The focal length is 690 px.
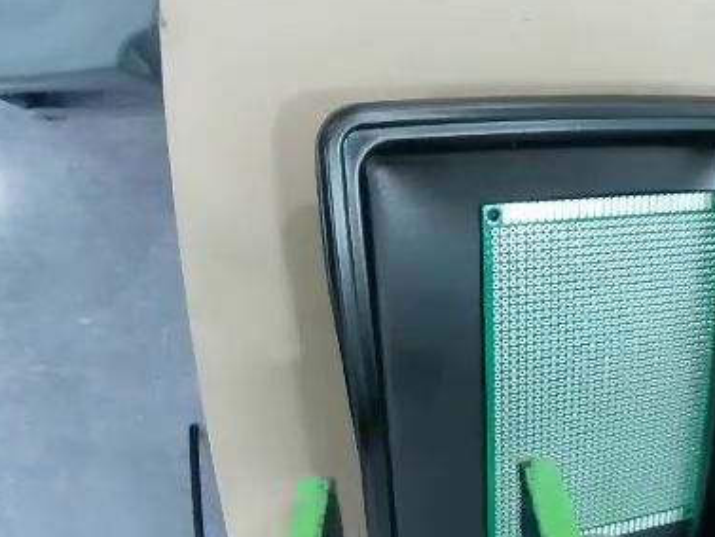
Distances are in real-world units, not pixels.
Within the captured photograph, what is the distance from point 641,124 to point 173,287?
0.957m

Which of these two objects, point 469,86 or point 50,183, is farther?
point 50,183

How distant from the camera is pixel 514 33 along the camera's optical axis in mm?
175

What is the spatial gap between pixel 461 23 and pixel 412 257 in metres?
0.064

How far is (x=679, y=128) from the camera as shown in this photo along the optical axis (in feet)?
0.516

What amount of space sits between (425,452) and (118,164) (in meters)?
0.902

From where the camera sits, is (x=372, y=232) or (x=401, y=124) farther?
(x=372, y=232)

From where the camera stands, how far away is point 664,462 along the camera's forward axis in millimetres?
211

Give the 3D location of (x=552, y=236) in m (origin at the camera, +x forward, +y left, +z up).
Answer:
(0.188, -0.055, 0.009)

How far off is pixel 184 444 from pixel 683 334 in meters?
1.025

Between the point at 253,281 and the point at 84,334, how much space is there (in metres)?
0.960

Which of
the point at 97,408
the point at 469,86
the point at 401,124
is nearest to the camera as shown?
the point at 401,124

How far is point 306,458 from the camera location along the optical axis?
19.5 cm

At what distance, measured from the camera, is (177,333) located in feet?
3.472

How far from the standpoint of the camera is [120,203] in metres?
1.003

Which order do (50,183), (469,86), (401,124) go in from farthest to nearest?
(50,183)
(469,86)
(401,124)

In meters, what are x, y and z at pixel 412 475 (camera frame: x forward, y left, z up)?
(0.198, -0.016, -0.062)

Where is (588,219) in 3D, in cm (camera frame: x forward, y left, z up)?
(18.8, -6.6, 1.5)

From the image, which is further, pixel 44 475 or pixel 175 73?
pixel 44 475

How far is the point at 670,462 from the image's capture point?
0.692 feet

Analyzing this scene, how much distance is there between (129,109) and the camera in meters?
0.964

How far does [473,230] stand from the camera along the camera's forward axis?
0.184 meters
